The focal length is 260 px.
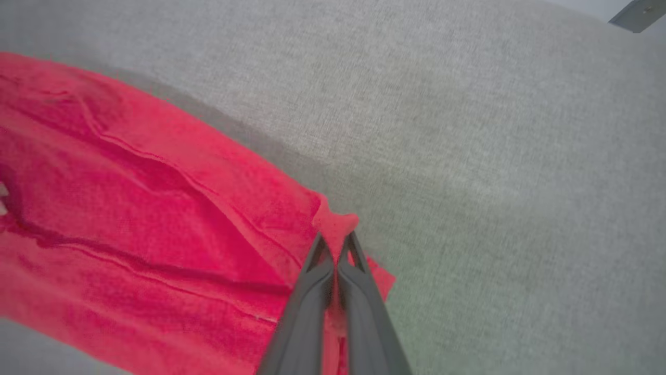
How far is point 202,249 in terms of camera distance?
162 mm

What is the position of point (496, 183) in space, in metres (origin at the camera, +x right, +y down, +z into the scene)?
(0.111, -0.004, 0.168)

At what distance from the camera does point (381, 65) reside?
0.613 feet

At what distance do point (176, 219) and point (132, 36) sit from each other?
0.531 feet

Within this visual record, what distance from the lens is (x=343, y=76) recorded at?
18.5 centimetres

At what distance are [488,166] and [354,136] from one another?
93 mm

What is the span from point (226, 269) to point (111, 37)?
21.6cm

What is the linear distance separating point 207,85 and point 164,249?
4.71 inches

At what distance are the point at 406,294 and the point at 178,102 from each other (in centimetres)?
20.8

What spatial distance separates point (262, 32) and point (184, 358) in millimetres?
232

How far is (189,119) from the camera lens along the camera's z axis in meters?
0.171

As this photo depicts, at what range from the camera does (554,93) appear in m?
0.182

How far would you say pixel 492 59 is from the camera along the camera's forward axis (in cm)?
18.8

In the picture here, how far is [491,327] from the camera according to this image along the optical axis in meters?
0.153

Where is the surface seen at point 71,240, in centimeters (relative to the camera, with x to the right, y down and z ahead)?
(-18.1, 3.6, 17.0)

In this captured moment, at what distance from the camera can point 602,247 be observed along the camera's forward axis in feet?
0.522

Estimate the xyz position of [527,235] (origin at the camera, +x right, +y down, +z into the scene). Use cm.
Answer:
(12.8, 3.0, 16.2)

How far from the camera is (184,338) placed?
15.2 centimetres
